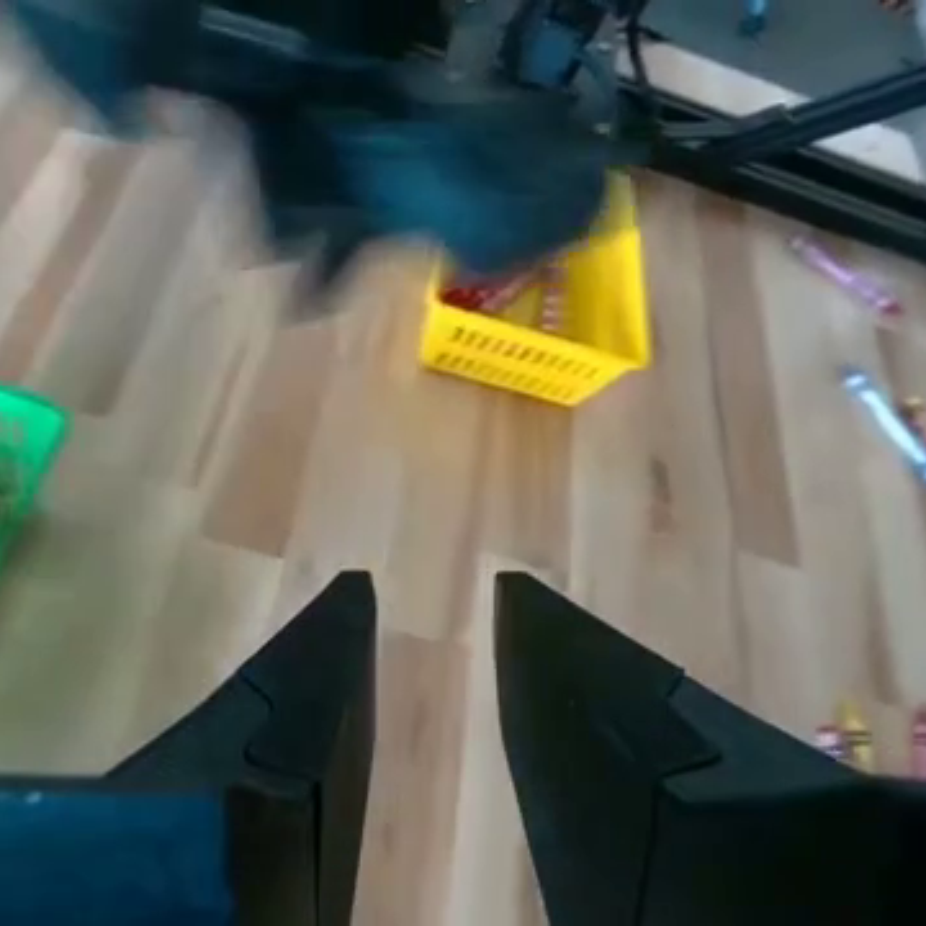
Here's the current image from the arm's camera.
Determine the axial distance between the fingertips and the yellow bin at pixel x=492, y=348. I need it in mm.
About 309 mm.
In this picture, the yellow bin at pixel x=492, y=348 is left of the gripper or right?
Right.
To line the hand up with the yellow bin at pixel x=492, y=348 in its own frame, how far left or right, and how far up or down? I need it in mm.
50 mm right, 29 mm down.
